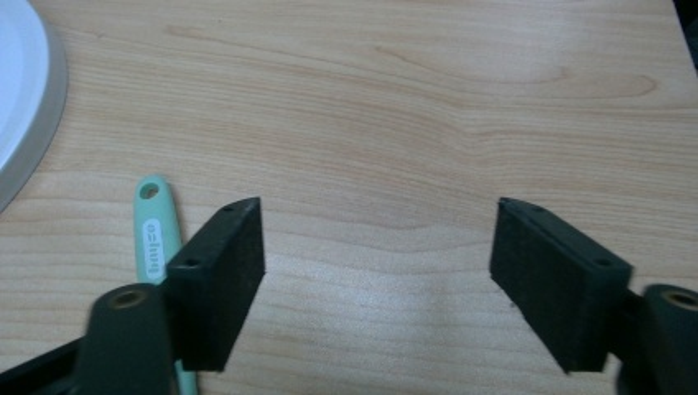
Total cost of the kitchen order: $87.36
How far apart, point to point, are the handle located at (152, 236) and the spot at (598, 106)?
Roughly 208 mm.
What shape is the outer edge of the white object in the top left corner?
Curved, like part of a circle
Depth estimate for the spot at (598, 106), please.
Roughly 171 mm.
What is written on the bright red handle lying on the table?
The handle isn't bright red; it is a pale teal green, with a light label whose lettering is hard to read.
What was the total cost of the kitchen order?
The kitchen order cost $87.36 in total.
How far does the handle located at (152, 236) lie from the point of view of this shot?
Roughly 137 mm.
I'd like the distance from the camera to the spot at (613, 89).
Roughly 175 mm.
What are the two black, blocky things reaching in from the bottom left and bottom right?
They are the fingers of a gripper.
